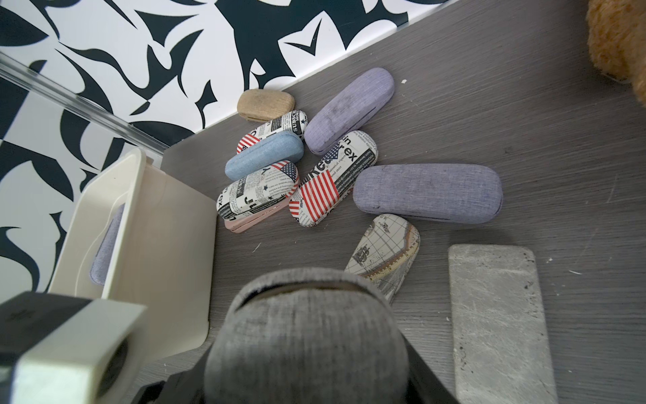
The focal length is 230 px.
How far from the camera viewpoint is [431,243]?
0.887 ft

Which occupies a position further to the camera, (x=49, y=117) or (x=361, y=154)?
(x=49, y=117)

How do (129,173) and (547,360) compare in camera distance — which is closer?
(547,360)

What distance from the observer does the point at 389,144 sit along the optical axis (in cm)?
33.6

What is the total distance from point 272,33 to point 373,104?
0.260 meters

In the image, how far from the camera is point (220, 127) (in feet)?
1.950

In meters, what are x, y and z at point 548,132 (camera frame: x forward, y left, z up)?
(0.245, -0.258, 0.072)

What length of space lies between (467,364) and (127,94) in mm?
817

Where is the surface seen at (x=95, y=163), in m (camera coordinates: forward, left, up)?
(0.618, 0.591, 0.103)

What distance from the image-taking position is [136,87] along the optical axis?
0.559 m

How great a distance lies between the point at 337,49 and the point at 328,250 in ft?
1.244

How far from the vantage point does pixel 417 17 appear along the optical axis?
0.397 m

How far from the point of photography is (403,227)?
0.260 m

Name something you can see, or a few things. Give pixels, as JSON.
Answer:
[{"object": "grey fabric case", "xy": [307, 332]}]

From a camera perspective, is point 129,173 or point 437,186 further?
point 129,173

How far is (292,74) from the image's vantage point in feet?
1.686

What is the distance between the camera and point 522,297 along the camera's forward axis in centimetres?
18.6

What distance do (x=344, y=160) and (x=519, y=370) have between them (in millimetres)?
258
